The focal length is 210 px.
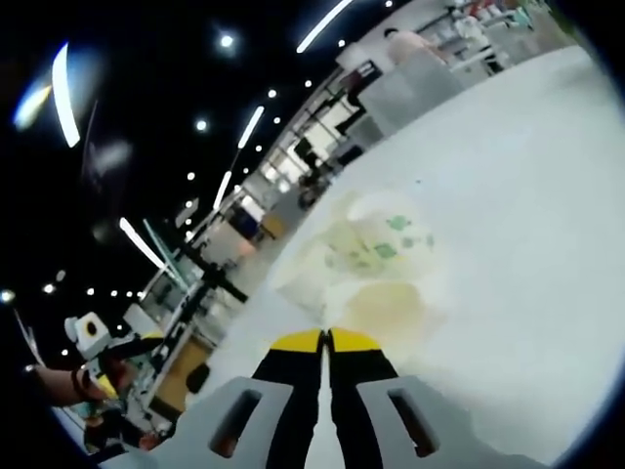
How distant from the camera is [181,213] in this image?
4.67 m

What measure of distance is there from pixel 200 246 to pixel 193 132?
3.20 meters

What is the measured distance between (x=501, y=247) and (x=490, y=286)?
0.121 ft

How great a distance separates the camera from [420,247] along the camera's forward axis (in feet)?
0.55

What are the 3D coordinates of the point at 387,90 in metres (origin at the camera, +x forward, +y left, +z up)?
(0.718, -0.285, 0.654)

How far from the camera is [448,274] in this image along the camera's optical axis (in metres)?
0.15

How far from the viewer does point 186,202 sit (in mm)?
4507

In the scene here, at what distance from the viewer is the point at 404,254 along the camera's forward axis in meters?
0.16

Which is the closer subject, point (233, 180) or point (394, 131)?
point (394, 131)

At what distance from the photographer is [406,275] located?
0.573 ft

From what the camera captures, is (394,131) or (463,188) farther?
(394,131)

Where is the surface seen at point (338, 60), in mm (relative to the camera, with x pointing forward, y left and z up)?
(3508, -358, 4151)

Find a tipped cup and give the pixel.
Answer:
(395, 301)

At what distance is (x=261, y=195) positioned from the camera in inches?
206.53

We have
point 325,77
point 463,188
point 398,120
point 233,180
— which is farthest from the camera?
point 233,180

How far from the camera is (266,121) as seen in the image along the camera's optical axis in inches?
173.30

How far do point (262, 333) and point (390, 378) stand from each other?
32.5 cm

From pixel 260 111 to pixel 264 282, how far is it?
169.76 inches
